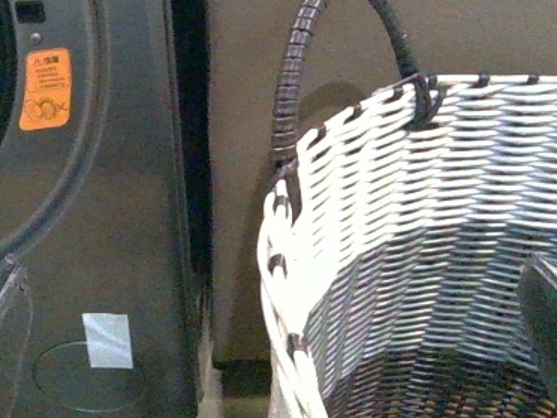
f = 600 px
> What width must the gripper clear to close on the orange sticker? Tell me briefly.
Close to 0.03 m.
> How far apart, point to point, are the orange sticker at x=47, y=89 and the woven basket at x=511, y=165? Tell me briefly.
approx 0.32 m
